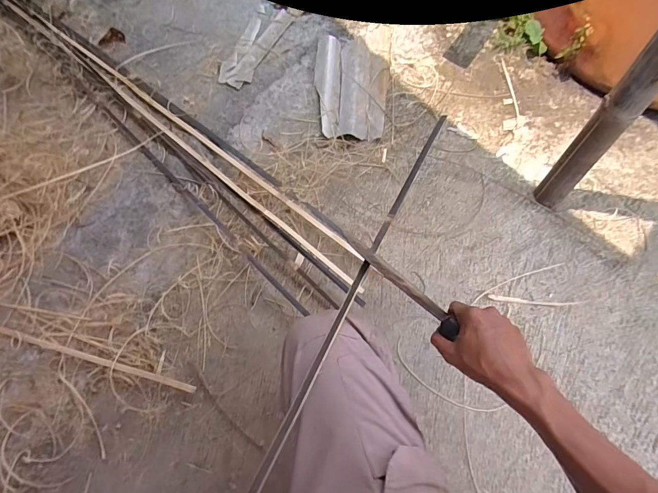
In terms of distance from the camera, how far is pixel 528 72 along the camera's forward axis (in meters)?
1.039

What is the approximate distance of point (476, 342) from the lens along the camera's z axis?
0.451m

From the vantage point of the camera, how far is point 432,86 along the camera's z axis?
103.4 centimetres

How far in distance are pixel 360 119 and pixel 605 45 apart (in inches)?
23.56

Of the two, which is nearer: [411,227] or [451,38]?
[411,227]

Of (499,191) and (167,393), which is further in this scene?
(499,191)

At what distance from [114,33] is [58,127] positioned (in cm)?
31.9

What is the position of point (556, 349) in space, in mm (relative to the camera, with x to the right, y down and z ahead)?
(440, 200, 756)

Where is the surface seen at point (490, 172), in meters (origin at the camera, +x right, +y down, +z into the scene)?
(0.382, -0.175, 0.925)

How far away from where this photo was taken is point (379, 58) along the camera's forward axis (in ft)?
3.349

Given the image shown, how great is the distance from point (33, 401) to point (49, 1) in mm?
1064

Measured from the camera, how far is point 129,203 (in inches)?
32.39

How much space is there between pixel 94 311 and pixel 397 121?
795 mm

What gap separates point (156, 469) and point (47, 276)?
0.417m

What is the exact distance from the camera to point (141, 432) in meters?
0.697

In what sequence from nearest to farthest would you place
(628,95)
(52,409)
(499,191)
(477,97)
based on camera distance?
(628,95) → (52,409) → (499,191) → (477,97)

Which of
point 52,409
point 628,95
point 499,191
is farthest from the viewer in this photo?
point 499,191

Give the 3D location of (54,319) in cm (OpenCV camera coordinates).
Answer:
(-52.0, 13.9, 74.1)

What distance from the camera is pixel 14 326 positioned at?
728 millimetres

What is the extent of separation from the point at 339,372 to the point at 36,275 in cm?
64.4

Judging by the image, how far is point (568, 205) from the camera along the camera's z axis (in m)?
0.884

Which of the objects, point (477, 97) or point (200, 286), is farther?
point (477, 97)

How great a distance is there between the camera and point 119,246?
80.1 centimetres
